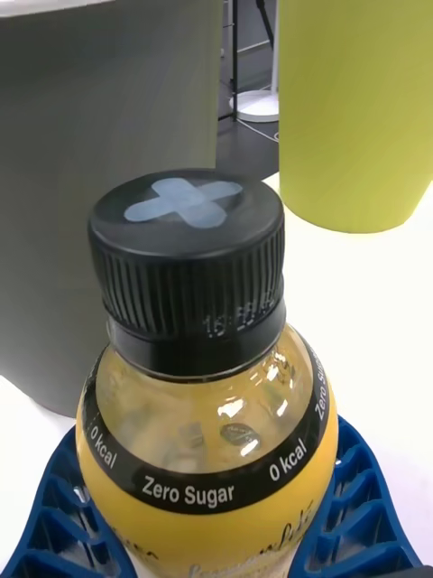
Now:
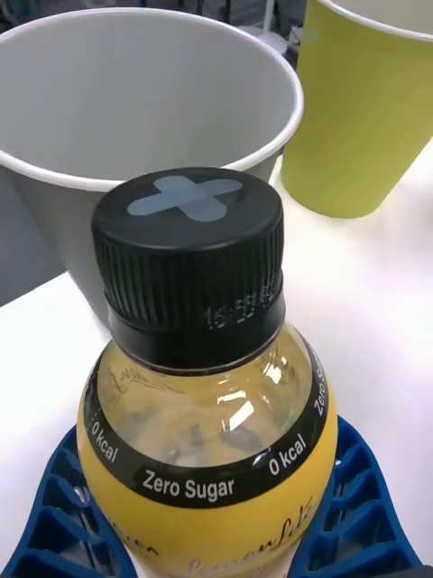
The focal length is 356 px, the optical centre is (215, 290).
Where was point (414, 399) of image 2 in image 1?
out of view
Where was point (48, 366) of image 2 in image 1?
out of view
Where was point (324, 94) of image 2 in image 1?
[312, 61]
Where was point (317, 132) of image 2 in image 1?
[312, 118]
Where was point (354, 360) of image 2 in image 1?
[402, 432]
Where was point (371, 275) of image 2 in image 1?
[412, 302]
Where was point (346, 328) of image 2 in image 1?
[385, 380]
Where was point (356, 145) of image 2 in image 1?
[367, 125]
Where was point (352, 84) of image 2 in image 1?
[347, 33]
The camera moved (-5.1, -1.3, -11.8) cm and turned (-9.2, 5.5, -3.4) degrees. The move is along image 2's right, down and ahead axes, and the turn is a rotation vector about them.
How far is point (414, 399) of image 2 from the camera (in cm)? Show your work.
Match in image 1: out of view, so can't triangulate
Estimated depth ≈ 35.6 cm
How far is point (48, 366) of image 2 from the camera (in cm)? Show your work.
Match in image 1: out of view, so can't triangulate
Estimated depth ≈ 34.7 cm
